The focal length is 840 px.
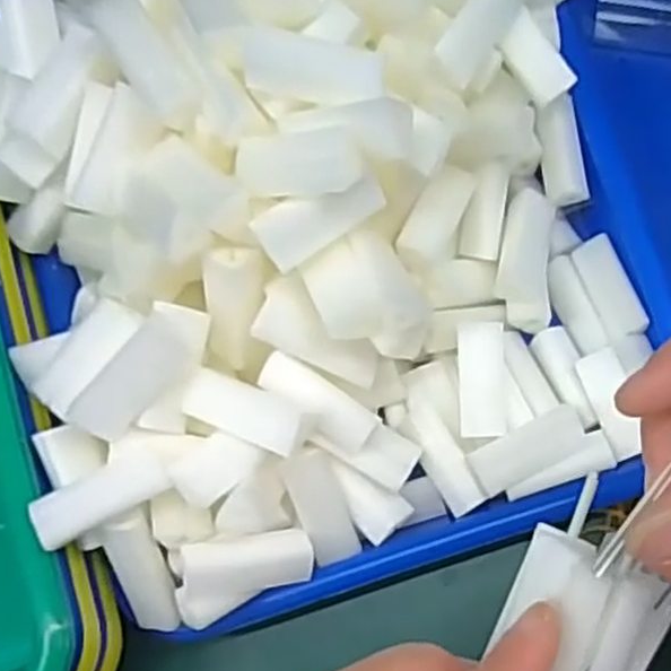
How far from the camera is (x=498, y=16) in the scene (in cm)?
33.2

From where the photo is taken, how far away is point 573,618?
0.631 ft

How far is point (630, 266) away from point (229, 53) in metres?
0.169

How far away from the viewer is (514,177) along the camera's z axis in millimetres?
365

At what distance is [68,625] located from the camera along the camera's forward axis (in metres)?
0.313

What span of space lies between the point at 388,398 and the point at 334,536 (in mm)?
59

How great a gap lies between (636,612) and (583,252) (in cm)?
19.6

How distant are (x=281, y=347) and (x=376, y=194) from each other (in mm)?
64

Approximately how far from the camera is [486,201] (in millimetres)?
348

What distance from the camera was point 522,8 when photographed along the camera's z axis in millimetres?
340

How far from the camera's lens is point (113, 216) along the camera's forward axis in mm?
338

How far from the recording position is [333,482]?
1.075 ft

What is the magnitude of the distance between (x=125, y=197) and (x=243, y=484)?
10.9 cm

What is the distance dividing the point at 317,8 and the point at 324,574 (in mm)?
205

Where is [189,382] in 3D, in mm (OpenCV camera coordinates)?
(-49, 19, 321)

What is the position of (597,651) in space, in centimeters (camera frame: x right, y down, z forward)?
(6.5, 7.9, 19.4)

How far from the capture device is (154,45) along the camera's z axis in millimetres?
319

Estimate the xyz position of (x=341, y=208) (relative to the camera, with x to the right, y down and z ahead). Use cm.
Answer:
(0.5, -4.2, 30.5)
